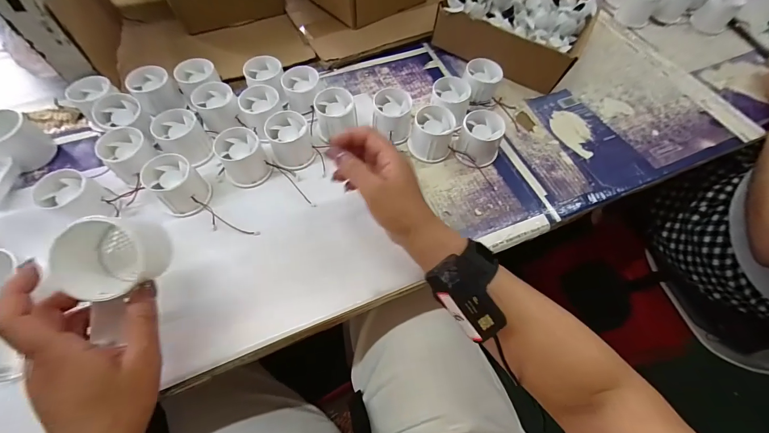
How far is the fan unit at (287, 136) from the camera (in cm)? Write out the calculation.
Endpoints: (279, 111), (302, 168)
Physical size ~ 7.9 cm
Size in the image = sqrt((302 - 279)**2 + (168 - 111)**2) = 61 px
Focal length ~ 330 px
Distance from the camera = focal length * physical size / size in the image = 330 * 7.9 / 61 = 42.7 cm
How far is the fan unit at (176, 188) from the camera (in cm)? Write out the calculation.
Endpoints: (151, 158), (201, 209)
Physical size ~ 8.2 cm
Size in the image = sqrt((201 - 151)**2 + (209 - 158)**2) = 71 px
Distance from the camera = focal length * physical size / size in the image = 330 * 8.2 / 71 = 38.1 cm
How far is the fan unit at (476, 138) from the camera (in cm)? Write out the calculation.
Endpoints: (489, 110), (470, 165)
Physical size ~ 7.7 cm
Size in the image = sqrt((489 - 470)**2 + (165 - 110)**2) = 58 px
Distance from the camera = focal length * physical size / size in the image = 330 * 7.7 / 58 = 43.8 cm
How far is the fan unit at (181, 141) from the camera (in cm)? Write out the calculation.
Endpoints: (163, 111), (200, 165)
Physical size ~ 8.2 cm
Size in the image = sqrt((200 - 163)**2 + (165 - 111)**2) = 65 px
Distance from the camera = focal length * physical size / size in the image = 330 * 8.2 / 65 = 41.6 cm
